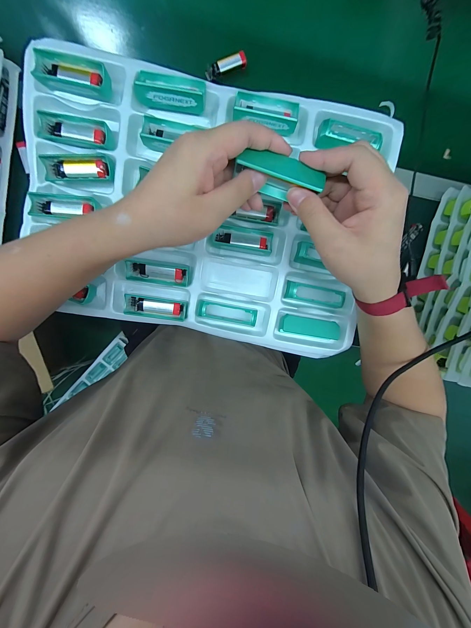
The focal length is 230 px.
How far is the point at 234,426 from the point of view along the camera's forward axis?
0.243 metres

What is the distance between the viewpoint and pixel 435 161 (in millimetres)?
872

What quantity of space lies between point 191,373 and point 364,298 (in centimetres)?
21.1

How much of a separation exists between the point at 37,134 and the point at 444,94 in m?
1.240

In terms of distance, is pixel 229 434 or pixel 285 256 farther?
pixel 285 256

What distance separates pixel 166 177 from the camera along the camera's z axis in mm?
173

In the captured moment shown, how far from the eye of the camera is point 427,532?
0.196m

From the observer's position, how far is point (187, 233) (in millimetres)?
200

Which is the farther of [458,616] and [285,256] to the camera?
[285,256]

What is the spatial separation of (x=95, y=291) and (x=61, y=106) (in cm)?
22.4

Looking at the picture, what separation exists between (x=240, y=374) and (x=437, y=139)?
119.4 centimetres

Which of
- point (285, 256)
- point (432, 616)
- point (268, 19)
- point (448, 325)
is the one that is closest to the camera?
point (432, 616)

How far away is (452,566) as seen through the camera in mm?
181

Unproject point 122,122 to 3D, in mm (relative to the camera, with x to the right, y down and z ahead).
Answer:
(-135, -227, 276)

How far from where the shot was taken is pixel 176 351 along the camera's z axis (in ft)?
1.103

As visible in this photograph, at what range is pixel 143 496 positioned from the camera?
0.166m

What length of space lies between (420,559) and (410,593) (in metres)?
0.025

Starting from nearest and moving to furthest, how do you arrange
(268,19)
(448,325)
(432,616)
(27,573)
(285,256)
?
(27,573) < (432,616) < (285,256) < (448,325) < (268,19)

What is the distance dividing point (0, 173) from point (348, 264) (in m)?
0.538

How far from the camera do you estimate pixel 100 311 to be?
1.033 ft

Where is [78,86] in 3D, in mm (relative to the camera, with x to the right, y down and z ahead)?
(-187, -271, 276)

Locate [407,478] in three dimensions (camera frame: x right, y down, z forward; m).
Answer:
(0.167, 0.160, 0.226)

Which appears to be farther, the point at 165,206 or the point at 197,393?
the point at 197,393
